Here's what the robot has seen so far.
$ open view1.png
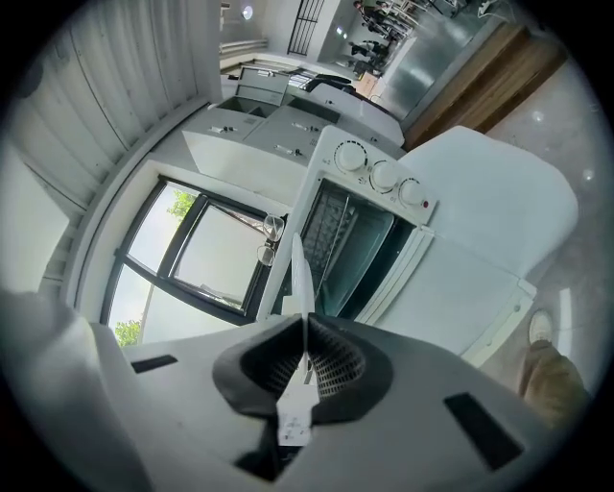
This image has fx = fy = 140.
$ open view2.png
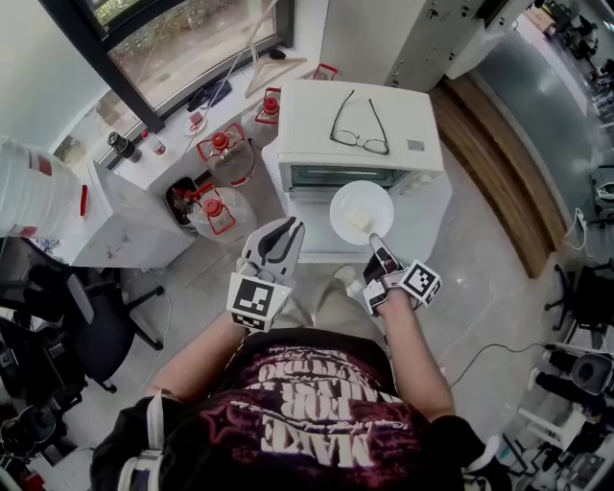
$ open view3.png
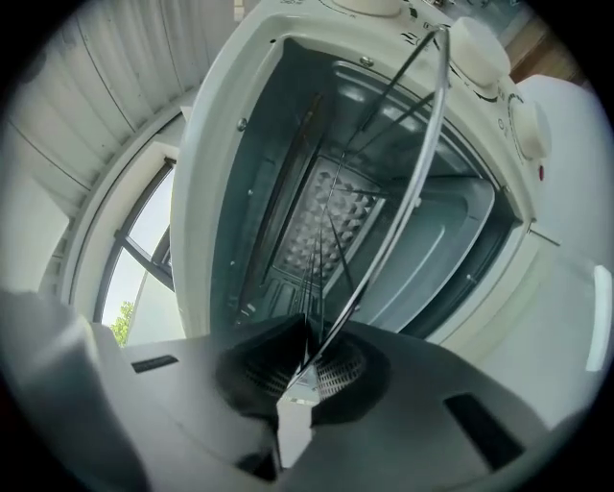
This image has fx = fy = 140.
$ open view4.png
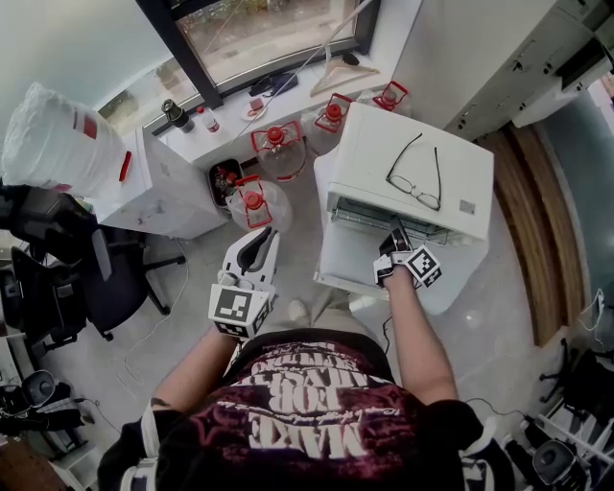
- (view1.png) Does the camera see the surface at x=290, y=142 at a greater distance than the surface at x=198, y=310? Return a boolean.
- false
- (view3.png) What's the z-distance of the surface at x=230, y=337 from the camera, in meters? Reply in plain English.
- The range from the camera to the surface at x=230, y=337 is 0.061m.
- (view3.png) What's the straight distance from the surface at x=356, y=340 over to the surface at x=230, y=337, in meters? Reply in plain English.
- The surface at x=356, y=340 and the surface at x=230, y=337 sit about 0.064m from each other.
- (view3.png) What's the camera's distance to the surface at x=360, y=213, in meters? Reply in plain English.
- The estimated depth of the surface at x=360, y=213 from the camera is 0.303m.
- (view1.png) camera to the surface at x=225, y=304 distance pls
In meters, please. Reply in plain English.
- From the lens, the surface at x=225, y=304 is about 1.025m away.
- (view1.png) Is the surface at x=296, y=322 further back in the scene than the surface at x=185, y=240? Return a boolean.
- false
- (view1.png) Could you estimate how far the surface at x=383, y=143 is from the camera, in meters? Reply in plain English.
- The photo places the surface at x=383, y=143 at a depth of 1.025m.
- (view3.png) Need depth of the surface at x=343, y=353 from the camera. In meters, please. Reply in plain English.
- Along the camera's viewing axis, the surface at x=343, y=353 is 0.068m out.
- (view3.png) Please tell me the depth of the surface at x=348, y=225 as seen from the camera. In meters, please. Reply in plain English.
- The surface at x=348, y=225 is at a depth of 0.315m.
